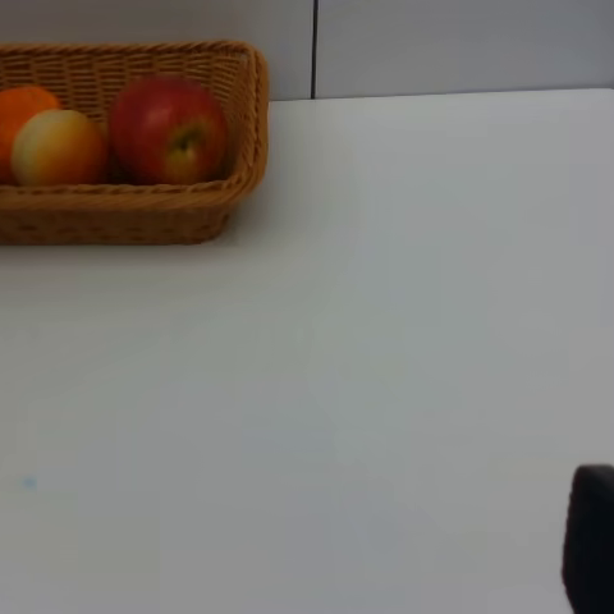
To line the gripper up with the red apple, it needs to move 5.1 cm to the left.
In the gripper's forward direction, the gap from the tips to the red apple measures 43.5 cm.
